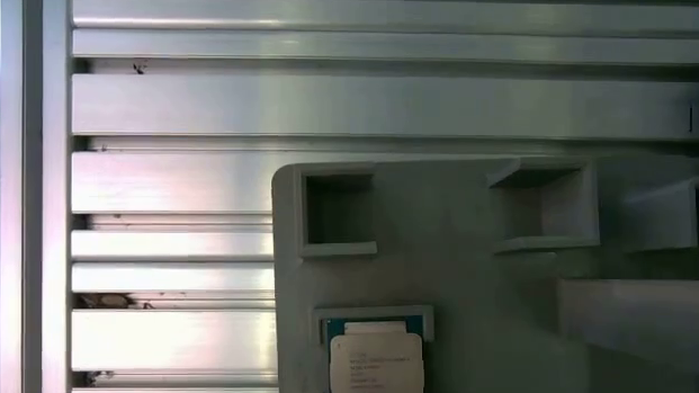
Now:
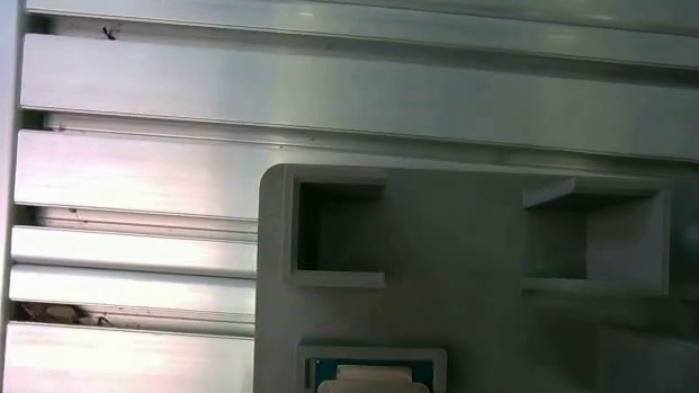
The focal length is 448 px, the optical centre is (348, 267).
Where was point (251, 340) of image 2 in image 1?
[272, 311]
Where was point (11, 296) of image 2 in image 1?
[73, 289]
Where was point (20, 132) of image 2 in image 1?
[73, 154]
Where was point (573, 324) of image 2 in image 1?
[536, 279]
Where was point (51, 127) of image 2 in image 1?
[95, 149]
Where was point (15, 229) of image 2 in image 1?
[73, 233]
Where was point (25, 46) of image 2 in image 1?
[73, 85]
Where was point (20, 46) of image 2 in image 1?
[69, 85]
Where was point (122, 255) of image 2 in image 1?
[161, 248]
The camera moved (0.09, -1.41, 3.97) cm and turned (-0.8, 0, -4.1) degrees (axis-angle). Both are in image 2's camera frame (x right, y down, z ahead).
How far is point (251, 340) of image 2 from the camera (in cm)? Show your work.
Match in image 1: (272, 311)
Lens distortion: small
Corrected for the turn = (272, 311) rotated by (0.8, 0, 4.1) degrees = (269, 299)
Parallax in y = 299 - 340 = -41 px
Pixels from centre = 299 - 267 = 32 px
Depth = (focal length × move down - pixels from centre × move ahead) / parallax = (448 × (-1.41) - 32 × 3.97) / (-41) = (-631.68 - 127.04) / (-41) = -758.72 / (-41) = 18.5 cm
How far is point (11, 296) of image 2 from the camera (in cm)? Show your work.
Match in image 1: (73, 289)
Lens distortion: small
Corrected for the turn = (73, 289) rotated by (0.8, 0, 4.1) degrees = (72, 263)
Parallax in x = 72 - 11 = 61 px
Pixels from centre = 72 - 348 = -276 px
Depth = (focal length × move right - pixels from centre × move ahead) / parallax = (448 × 0.09 - (-276) × 3.97) / 61 = (40.32 - (-1095.72)) / 61 = 1136.04 / 61 = 18.6 cm
